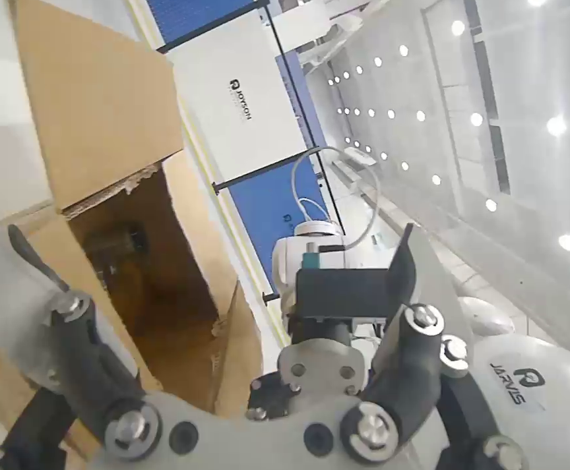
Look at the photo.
In this image, the depth of the point at (343, 109) is roughly 25.5 feet.
Compared with the point at (268, 172), the point at (511, 150) is farther from the lens by 6.7 feet.
Out of the point at (234, 39) and the point at (339, 383), the one further from the camera is the point at (234, 39).
The camera depth at the point at (185, 81) is 9.2 feet.
The point at (285, 86) sits 9.2 feet from the camera.
